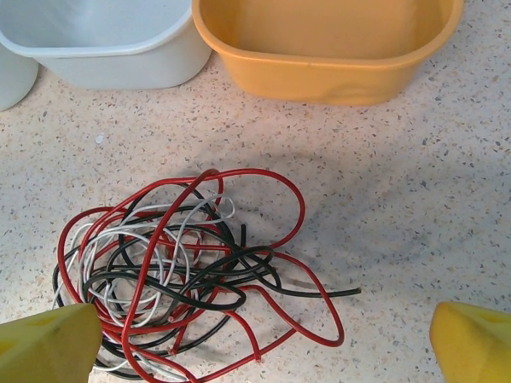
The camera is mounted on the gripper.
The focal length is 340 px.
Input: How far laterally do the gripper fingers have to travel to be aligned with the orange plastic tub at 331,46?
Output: Right: 0.055 m
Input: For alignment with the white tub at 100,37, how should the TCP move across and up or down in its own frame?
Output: Left: 0.149 m, then up: 0.069 m
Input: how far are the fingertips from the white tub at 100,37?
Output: Approximately 0.315 m
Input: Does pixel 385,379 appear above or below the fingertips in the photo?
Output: Below
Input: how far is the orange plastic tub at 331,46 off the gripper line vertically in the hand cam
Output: Up: 0.063 m
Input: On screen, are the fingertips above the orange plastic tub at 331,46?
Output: No
